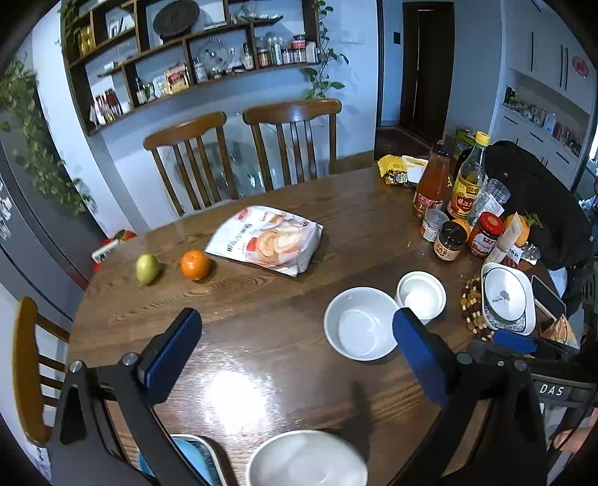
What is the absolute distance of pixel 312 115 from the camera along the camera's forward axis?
92.9 centimetres

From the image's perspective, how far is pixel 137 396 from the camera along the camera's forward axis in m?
0.047

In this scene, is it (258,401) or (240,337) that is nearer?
(258,401)

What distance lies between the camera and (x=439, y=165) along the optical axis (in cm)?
39.9

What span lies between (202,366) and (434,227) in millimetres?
519

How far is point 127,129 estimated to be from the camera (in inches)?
35.49

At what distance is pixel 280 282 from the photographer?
42.5cm

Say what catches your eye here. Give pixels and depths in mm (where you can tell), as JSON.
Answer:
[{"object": "snack bag", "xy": [265, 239], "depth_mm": 429}, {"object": "round wooden table", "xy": [262, 299], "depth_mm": 402}, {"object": "blue dish", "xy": [190, 456]}, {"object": "pear", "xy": [148, 264], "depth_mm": 415}]

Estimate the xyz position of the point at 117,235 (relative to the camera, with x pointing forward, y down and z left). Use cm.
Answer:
(113.9, -6.2, 118.7)

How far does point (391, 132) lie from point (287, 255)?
334.9 cm

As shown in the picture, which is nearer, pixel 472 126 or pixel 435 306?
pixel 435 306

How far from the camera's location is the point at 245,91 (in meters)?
1.036

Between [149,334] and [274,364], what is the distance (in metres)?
0.260

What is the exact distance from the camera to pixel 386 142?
2659 millimetres

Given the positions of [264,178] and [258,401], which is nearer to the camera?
[258,401]

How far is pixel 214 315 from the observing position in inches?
15.12

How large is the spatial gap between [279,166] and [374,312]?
4.193 feet

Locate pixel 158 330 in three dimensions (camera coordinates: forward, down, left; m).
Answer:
(0.362, 0.167, 0.276)
